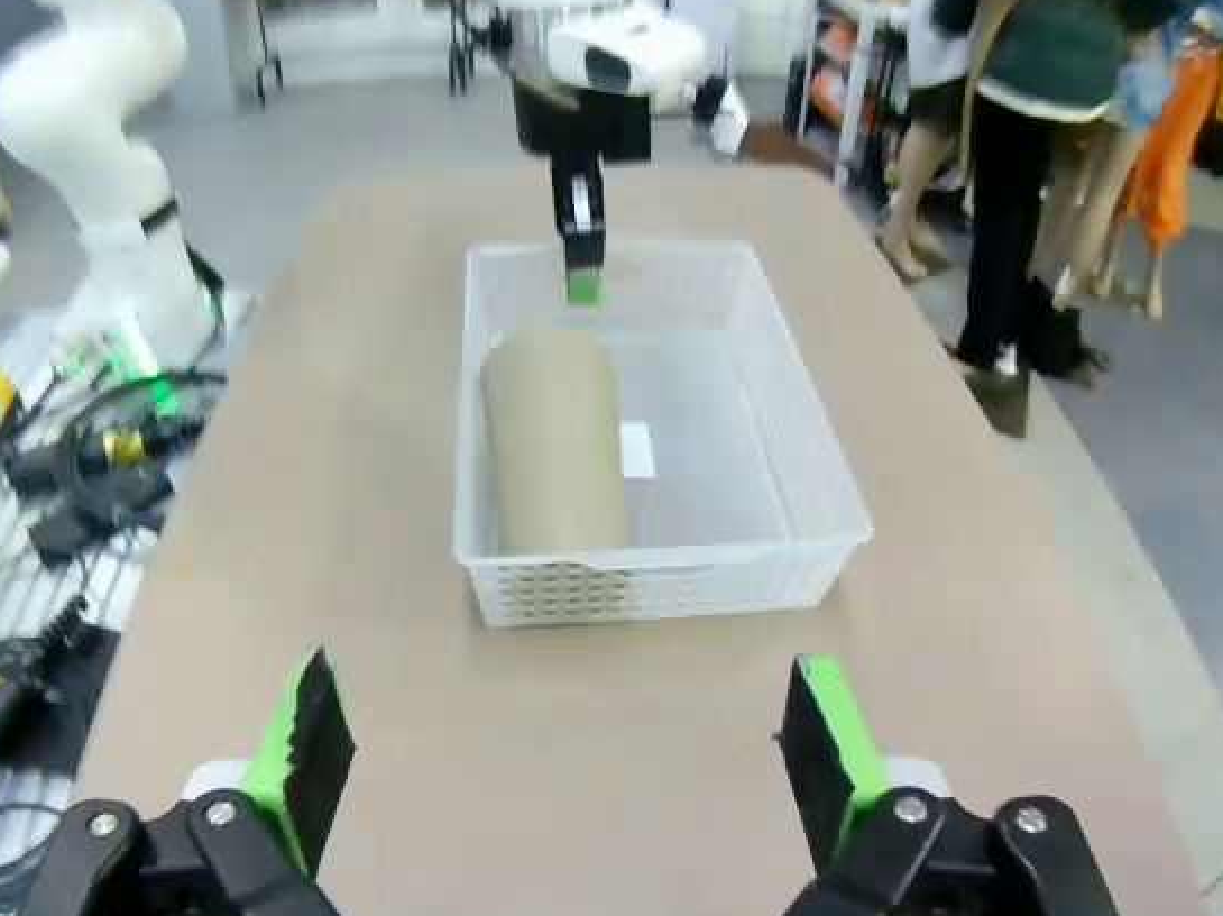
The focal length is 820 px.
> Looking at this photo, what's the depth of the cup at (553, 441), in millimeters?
Looks like 440 millimeters.
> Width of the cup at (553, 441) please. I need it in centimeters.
Probably around 7.5 centimeters.
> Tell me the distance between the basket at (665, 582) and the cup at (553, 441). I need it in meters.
They're about 0.096 meters apart.
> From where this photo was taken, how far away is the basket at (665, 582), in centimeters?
41.4 centimeters or so.
